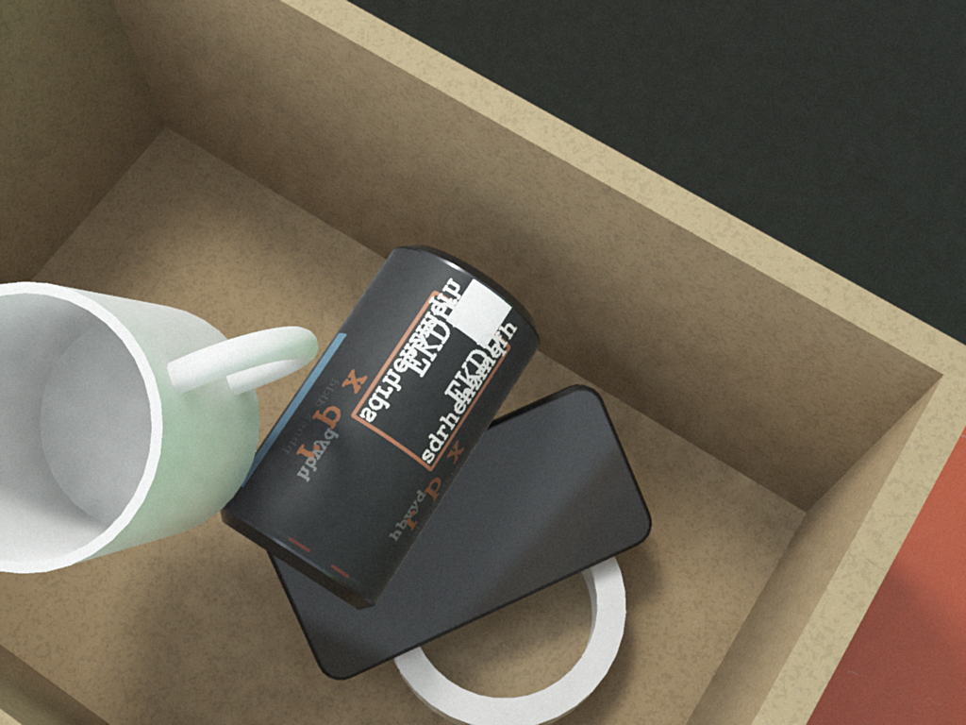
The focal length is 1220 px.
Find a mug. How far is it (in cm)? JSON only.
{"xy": [105, 420], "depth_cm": 42.7}
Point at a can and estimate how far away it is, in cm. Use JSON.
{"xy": [384, 422], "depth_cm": 41.8}
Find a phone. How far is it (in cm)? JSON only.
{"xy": [491, 534], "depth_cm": 48.1}
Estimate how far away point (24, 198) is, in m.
0.532
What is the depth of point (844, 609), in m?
0.351
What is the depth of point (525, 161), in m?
0.421
